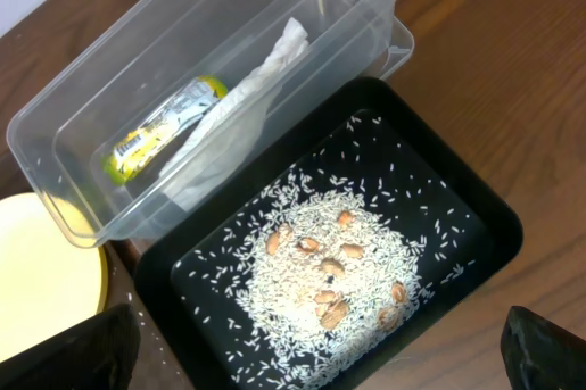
[INFO] the black tray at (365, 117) z distance from camera: 34.0 centimetres
[INFO] TCP correction for the black tray: right by 4.5 centimetres, then up by 0.2 centimetres
